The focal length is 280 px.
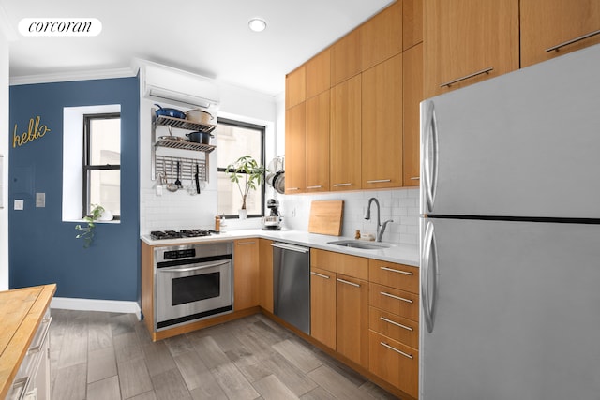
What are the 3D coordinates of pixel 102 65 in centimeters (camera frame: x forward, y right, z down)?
(312, -218, -149)

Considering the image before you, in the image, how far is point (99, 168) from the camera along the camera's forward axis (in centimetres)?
345

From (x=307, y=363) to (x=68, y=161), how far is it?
3.47 meters

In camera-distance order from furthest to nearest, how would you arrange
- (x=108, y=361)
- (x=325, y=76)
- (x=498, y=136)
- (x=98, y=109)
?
1. (x=98, y=109)
2. (x=325, y=76)
3. (x=108, y=361)
4. (x=498, y=136)

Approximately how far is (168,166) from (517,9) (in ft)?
10.4

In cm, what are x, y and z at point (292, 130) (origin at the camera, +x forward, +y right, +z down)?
(318, -8, -78)

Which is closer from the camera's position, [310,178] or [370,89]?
[370,89]

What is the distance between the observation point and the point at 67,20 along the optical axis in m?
2.17

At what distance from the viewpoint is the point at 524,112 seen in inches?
39.6

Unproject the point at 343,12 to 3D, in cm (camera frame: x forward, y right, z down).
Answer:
(225, 35, -149)

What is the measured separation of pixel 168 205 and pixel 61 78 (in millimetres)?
1945

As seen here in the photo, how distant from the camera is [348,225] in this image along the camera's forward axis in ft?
9.50

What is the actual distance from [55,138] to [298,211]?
9.65 feet

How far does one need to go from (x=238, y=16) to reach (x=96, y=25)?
1115mm

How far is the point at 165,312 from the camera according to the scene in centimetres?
257

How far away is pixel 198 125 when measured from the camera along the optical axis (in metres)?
3.23

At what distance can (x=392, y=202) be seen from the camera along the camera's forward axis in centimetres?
252

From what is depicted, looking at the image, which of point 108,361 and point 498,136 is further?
point 108,361

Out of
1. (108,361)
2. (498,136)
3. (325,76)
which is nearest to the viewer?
(498,136)

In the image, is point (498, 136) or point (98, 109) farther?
point (98, 109)

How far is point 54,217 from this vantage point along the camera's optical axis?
10.7ft

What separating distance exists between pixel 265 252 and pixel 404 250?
1.52 metres

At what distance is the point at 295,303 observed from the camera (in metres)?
2.60
